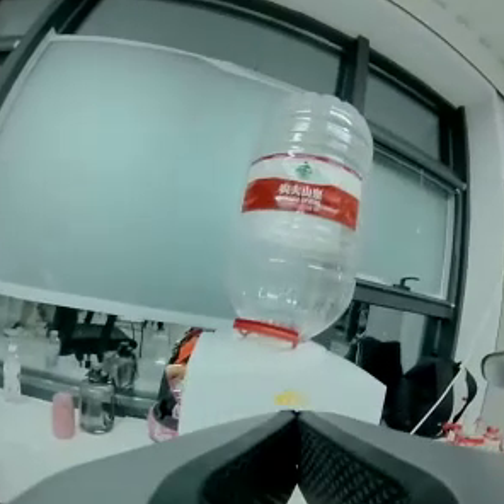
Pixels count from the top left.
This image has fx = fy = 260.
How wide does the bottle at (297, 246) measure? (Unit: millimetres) roughly 187 millimetres
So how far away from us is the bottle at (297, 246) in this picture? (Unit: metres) roughly 0.379 metres
